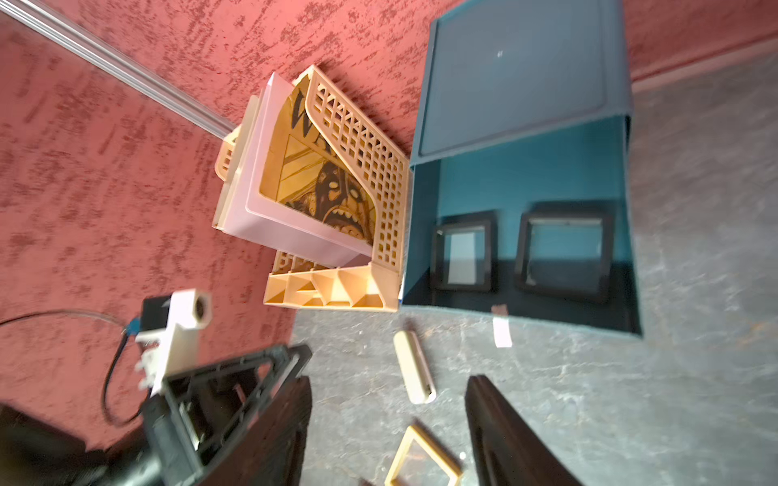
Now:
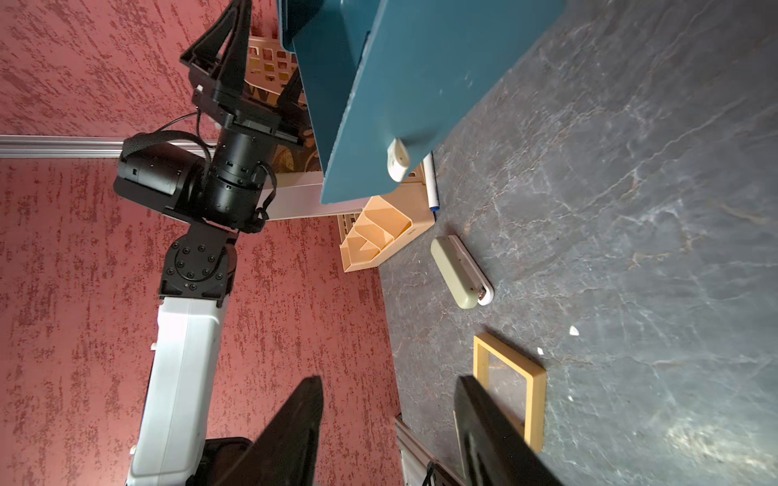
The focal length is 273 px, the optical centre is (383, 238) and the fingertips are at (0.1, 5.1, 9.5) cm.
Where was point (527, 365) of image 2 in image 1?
[451, 464]
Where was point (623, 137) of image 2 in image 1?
[562, 344]
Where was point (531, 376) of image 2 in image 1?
[455, 475]
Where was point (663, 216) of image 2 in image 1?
[571, 400]
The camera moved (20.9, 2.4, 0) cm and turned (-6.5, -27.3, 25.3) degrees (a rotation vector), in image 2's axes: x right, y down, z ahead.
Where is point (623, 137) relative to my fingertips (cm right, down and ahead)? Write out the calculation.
Same point in image 1: (562, 344)
Lens distortion: small
With the camera's turn undone = (562, 344) rotated by (6.5, 27.3, -25.3) degrees = (906, 186)
Parallax in x = 906 − 623 = 283 px
Pixels from centre = 906 − 383 = 523 px
Depth = (focal length × move right − pixels from centre × move ahead) ÷ parallax = (273 × 20.9 − 523 × 0) ÷ 283 = (5705.7 − 0) ÷ 283 = 5705.7 ÷ 283 = 20.2 cm
Right of the camera ≈ 17.8 cm
Down from the camera ≈ -7.0 cm
Offset = (right, down, depth) − fingertips = (17.8, -7.0, 20.2) − (0.1, 5.1, 9.5) = (17.7, -12.1, 10.7) cm
Would the fingertips close on that exact spot? no
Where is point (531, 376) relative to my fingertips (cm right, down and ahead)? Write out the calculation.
Same point in image 1: (455, 475)
Lens distortion: small
With the camera's turn undone = (455, 475) rotated by (6.5, 27.3, -25.3) degrees = (743, 407)
Parallax in x = 743 − 531 = 212 px
Pixels from centre = 743 − 383 = 360 px
Depth = (focal length × move right − pixels from centre × move ahead) ÷ parallax = (273 × 20.9 − 360 × 0) ÷ 212 = (5705.7 − 0) ÷ 212 = 5705.7 ÷ 212 = 26.9 cm
Right of the camera ≈ 14.7 cm
Down from the camera ≈ 12.8 cm
Offset = (right, down, depth) − fingertips = (14.7, 12.8, 26.9) − (0.1, 5.1, 9.5) = (14.6, 7.7, 17.4) cm
Would the fingertips close on that exact spot? no
